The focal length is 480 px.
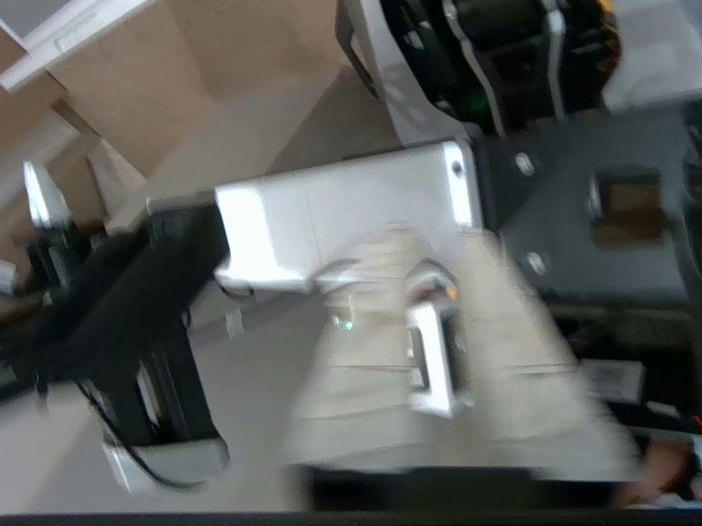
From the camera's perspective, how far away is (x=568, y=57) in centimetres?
66.1

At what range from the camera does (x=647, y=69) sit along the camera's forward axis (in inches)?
23.91

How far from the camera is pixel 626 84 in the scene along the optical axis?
0.64 meters

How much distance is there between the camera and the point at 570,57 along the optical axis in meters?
0.66

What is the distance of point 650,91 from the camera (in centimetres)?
62.5

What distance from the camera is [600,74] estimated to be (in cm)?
64.9
